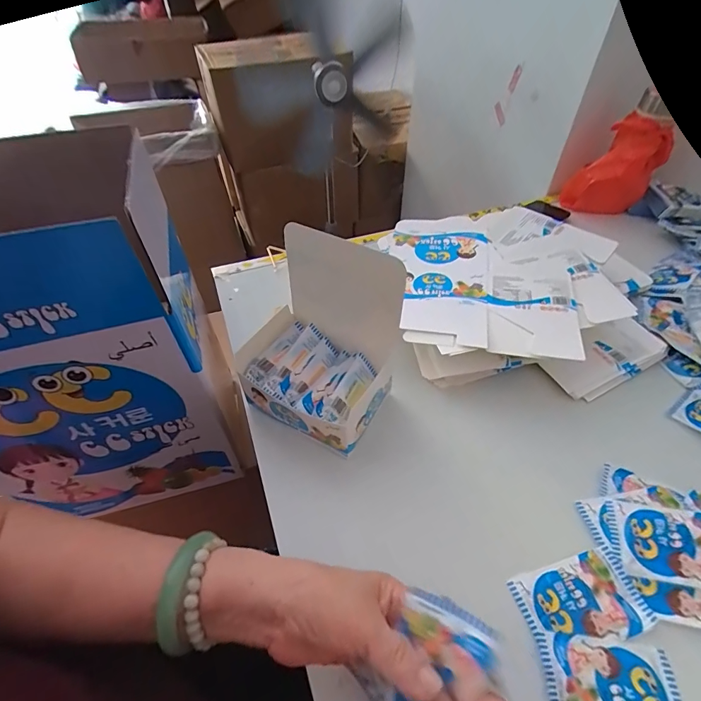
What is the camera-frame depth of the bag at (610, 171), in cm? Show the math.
Opposite edges: (660, 120), (584, 212)
Real span across the line of sight ≈ 21.5 cm
Apparent span = √((660 − 584)² + (212 − 120)²) = 119 px
Focal length ≈ 400 px
Distance = focal length × real span ÷ apparent span = 400 × 21.5 ÷ 119 = 72.3 cm
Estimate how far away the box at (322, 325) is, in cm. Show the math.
Opposite edges: (368, 247), (295, 429)
Real span across the line of sight ≈ 20.2 cm
Apparent span = √((368 − 295)² + (429 − 247)²) = 196 px
Distance = focal length × real span ÷ apparent span = 400 × 20.2 ÷ 196 = 41.2 cm
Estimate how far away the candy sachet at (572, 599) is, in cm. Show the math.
Opposite edges: (520, 611), (650, 612)
Real span across the line of sight ≈ 11.0 cm
Apparent span = √((650 − 520)² + (612 − 611)²) = 130 px
Distance = focal length × real span ÷ apparent span = 400 × 11.0 ÷ 130 = 33.8 cm
